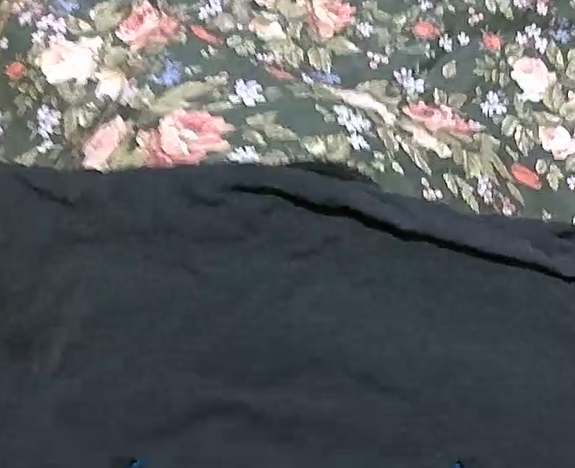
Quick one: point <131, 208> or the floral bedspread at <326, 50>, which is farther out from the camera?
floral bedspread at <326, 50>

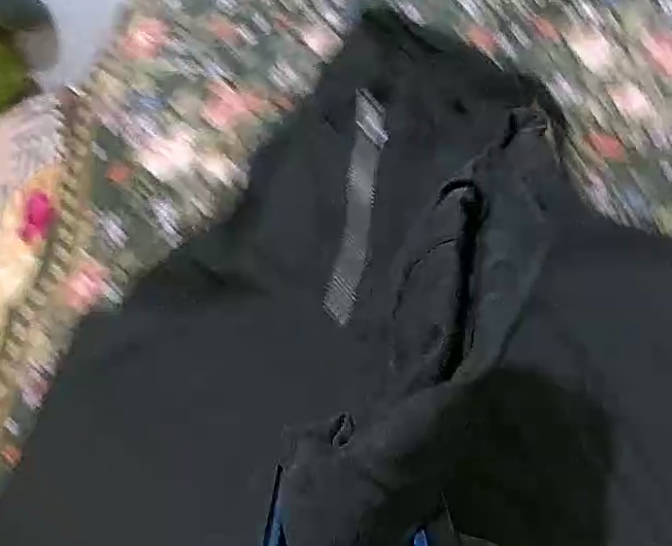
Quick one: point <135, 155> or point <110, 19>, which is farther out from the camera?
point <110, 19>

